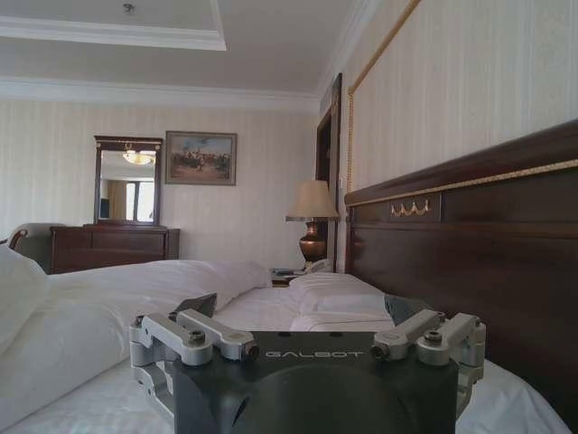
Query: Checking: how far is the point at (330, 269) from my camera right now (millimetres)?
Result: Approximately 2435 mm.
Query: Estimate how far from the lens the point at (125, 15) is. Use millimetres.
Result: Approximately 2823 mm.
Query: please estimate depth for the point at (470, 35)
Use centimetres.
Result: Approximately 111 cm.
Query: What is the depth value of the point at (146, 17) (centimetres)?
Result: Approximately 284 cm.
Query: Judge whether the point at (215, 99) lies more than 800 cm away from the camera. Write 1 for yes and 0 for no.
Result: 0
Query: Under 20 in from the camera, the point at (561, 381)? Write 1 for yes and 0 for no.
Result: 0
